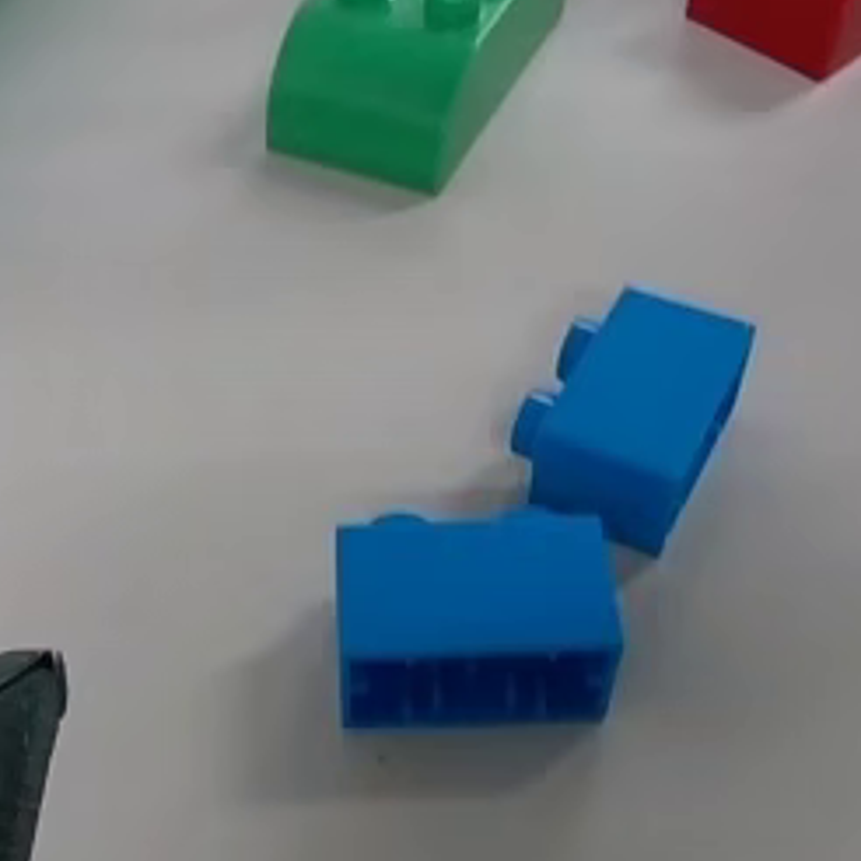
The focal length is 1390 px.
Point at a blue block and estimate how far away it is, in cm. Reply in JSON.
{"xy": [477, 624], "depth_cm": 15.5}
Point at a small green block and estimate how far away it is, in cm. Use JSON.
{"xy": [407, 47], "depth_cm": 22.2}
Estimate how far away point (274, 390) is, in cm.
19.7
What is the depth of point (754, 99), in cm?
24.4
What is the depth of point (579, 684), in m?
0.162
